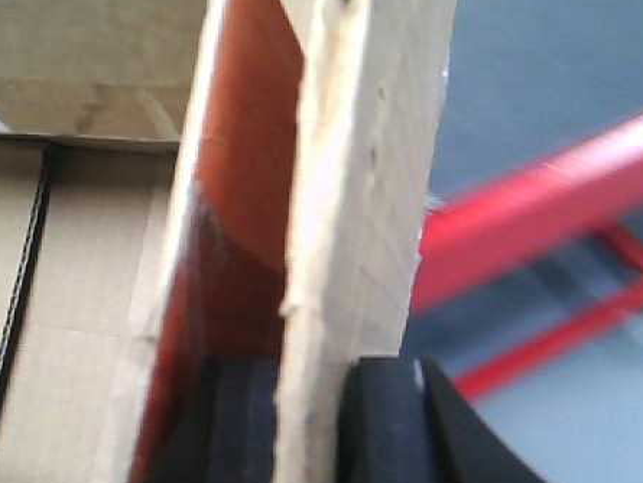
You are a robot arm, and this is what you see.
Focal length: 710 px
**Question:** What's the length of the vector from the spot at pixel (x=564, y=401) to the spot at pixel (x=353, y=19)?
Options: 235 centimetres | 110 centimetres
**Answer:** 110 centimetres

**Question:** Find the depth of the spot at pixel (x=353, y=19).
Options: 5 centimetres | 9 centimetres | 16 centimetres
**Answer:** 9 centimetres

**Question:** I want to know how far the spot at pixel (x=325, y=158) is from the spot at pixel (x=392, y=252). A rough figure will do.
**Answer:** 6 centimetres

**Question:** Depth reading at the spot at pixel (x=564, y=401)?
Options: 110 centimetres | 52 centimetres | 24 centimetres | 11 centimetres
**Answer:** 110 centimetres

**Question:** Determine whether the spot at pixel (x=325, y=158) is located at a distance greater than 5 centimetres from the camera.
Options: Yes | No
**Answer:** Yes

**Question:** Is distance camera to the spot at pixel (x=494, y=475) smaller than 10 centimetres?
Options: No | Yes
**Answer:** Yes

